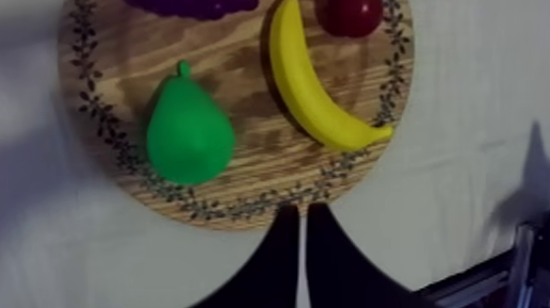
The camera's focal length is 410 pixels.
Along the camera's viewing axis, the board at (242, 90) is 37.6 cm out.
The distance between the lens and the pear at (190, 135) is 31.6 cm.
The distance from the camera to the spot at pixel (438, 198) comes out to 46.4 cm.
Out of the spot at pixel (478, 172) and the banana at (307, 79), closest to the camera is the banana at (307, 79).
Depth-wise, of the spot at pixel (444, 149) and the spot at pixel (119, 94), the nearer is the spot at pixel (119, 94).
